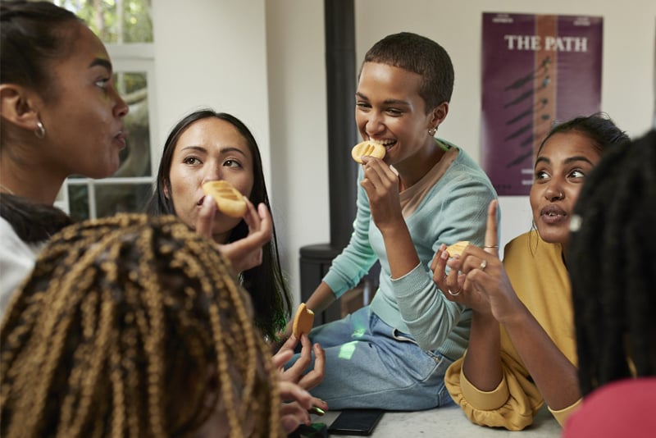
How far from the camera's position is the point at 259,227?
100 centimetres

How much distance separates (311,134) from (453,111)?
840 mm

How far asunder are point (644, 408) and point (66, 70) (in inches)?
38.0

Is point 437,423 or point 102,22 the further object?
point 102,22

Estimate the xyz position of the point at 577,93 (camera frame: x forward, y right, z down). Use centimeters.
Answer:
(358, 149, -75)

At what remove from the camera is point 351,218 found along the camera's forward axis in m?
3.18

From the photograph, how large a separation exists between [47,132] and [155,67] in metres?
2.35

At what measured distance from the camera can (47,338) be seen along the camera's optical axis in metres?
0.61

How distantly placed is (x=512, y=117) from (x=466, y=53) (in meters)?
0.47

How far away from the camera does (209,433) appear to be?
68 cm

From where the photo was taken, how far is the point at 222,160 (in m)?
1.40

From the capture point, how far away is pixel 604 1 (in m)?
3.53

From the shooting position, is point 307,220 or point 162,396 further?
point 307,220

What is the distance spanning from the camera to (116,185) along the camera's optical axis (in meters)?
3.45

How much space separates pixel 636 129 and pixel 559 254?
2685 mm

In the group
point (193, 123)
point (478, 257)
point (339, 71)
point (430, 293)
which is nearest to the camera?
point (478, 257)

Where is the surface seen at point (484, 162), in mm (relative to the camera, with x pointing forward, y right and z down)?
(3539, 921, -331)

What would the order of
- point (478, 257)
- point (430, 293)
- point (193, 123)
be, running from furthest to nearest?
point (193, 123) > point (430, 293) > point (478, 257)

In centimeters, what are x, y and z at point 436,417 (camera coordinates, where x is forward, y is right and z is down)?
(129, 23, 43)

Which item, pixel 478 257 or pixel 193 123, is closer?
pixel 478 257

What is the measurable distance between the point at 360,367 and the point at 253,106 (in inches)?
85.1

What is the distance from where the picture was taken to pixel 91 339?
0.61 meters

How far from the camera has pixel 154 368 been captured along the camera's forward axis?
0.60 m
